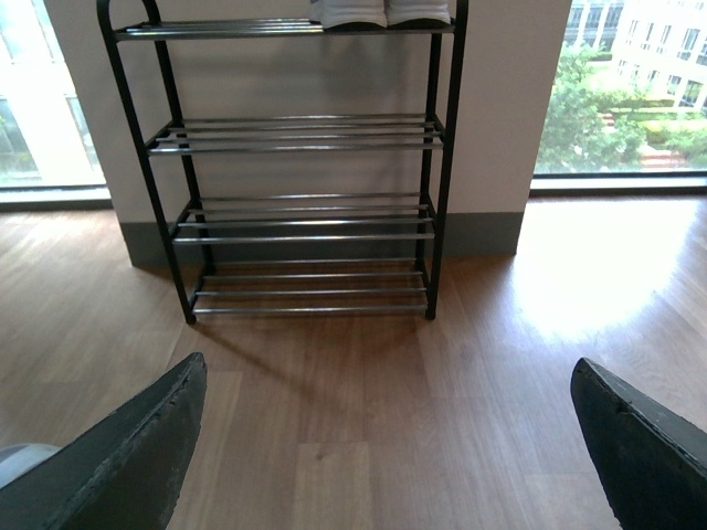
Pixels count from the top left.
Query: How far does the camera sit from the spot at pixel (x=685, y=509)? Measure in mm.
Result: Roughly 68 millimeters.
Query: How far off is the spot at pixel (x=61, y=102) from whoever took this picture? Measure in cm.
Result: Somewhere near 124.8 centimeters.
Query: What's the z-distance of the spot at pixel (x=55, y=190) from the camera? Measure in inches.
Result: It's roughly 53.7 inches from the lens.
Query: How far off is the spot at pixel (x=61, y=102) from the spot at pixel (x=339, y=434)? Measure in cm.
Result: Around 123.8 centimeters, point to point.
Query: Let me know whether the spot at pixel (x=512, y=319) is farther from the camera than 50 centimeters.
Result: Yes.
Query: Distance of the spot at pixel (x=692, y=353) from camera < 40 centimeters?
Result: No.
